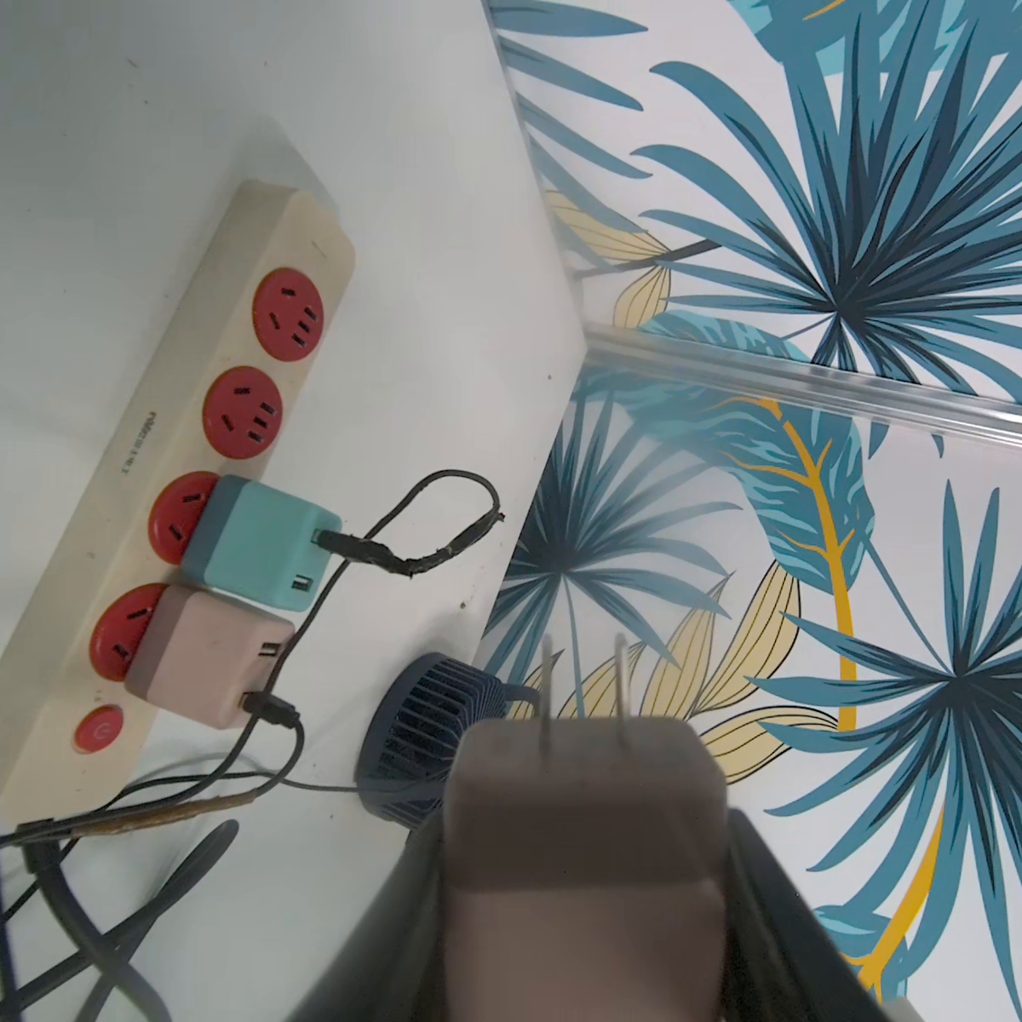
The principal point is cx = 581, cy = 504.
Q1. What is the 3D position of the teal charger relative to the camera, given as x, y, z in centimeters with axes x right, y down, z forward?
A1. (-12.8, 1.7, 22.3)

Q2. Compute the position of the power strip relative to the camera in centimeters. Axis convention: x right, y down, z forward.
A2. (-18.8, 7.7, 20.3)

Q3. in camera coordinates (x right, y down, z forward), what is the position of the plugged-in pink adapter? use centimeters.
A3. (-13.8, 4.7, 21.3)

